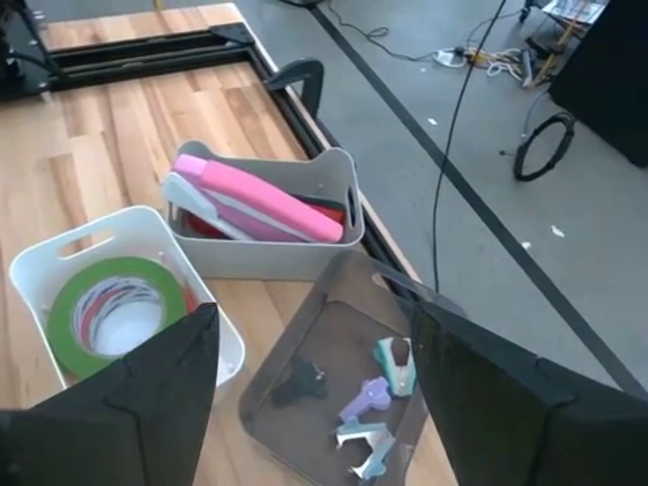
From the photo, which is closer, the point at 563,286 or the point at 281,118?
the point at 281,118

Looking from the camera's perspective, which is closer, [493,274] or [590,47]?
[493,274]

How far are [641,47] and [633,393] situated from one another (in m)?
1.417

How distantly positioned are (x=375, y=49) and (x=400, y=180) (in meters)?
0.971

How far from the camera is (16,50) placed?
1.879ft

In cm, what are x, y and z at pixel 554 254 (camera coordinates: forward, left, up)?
(174.4, -86.6, -4.3)

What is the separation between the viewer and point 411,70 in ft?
7.647

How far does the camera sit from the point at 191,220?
18.61 inches

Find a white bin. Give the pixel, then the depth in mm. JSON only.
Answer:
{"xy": [33, 263], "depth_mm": 364}

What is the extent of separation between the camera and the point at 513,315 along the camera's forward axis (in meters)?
1.550

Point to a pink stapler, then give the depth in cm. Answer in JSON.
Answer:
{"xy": [255, 200], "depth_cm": 41.4}

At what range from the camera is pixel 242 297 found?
0.463 metres

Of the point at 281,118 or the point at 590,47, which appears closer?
the point at 281,118

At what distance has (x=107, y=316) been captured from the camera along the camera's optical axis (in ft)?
1.337

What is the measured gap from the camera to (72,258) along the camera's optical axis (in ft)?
1.294

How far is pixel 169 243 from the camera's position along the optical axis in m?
0.407

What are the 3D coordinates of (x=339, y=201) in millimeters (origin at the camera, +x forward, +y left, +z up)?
(505, -16, 47)

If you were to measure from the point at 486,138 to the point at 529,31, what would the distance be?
103.2cm

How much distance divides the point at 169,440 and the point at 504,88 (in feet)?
8.613
